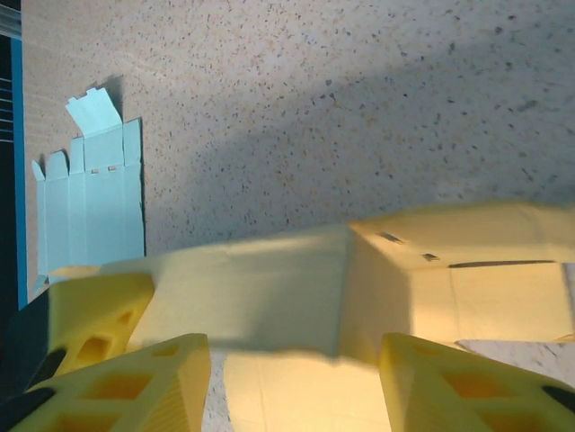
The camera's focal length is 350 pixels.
Of the surface at 367,283 and the surface at 530,310, which has the smaller depth?
Answer:
the surface at 367,283
camera to the surface at 94,183 longer than camera to the surface at 423,193? Answer yes or no.
Answer:
yes
If you measured from the camera, would the surface at 82,129 or the surface at 36,274 be closer?
Answer:
the surface at 82,129
How much distance separates the camera from the surface at 458,314? A rough figure will do. Write numbers in words.
Answer:
seventeen centimetres
Could you work out the distance between the surface at 36,274 and the surface at 458,314? A rough figure will do. Write numbers in words.
Answer:
sixty-three centimetres
Next, the distance between the surface at 94,183 and the surface at 367,283. A rough figure will do. Write numbers in words.
Answer:
forty-two centimetres
